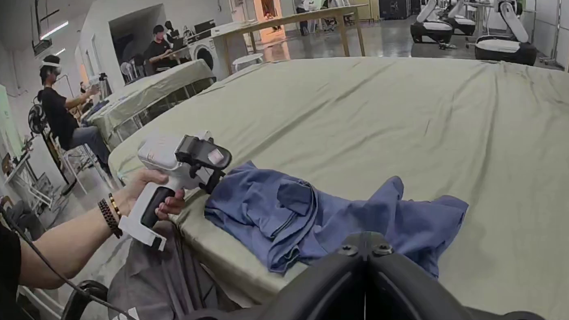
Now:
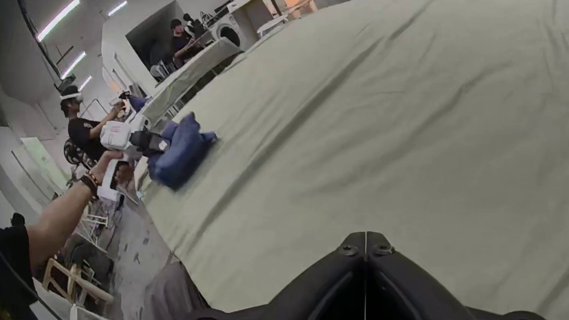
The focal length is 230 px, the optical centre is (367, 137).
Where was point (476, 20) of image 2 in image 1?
[398, 94]
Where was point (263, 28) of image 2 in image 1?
[238, 61]
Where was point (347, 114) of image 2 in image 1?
[299, 143]
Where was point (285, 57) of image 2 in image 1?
[259, 96]
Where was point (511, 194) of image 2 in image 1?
[375, 187]
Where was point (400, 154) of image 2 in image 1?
[324, 166]
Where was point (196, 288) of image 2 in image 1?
[184, 231]
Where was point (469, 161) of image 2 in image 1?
[358, 172]
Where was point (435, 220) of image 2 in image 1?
[334, 194]
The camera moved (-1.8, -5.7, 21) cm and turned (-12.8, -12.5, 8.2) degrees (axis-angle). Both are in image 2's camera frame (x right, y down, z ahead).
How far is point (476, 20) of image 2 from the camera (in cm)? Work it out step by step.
Match in image 1: (398, 94)
Lens distortion: too large to triangulate
Depth by eye ≈ 41.3 cm
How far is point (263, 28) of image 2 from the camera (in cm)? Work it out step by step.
Match in image 1: (238, 61)
Lens distortion: too large to triangulate
Depth by eye ≈ 166.6 cm
